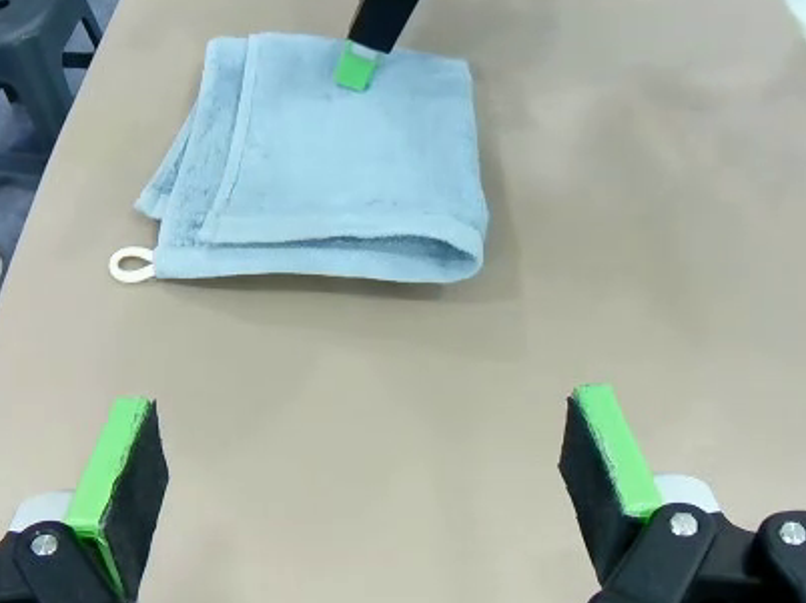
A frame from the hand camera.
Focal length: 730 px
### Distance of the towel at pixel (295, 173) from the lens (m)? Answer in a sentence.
Seen from the camera, the towel at pixel (295, 173) lies at a depth of 0.444 meters.

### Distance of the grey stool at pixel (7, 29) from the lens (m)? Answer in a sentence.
Seen from the camera, the grey stool at pixel (7, 29) lies at a depth of 1.224 meters.

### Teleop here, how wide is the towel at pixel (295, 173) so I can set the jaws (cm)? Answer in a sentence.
The towel at pixel (295, 173) measures 19.5 centimeters across.

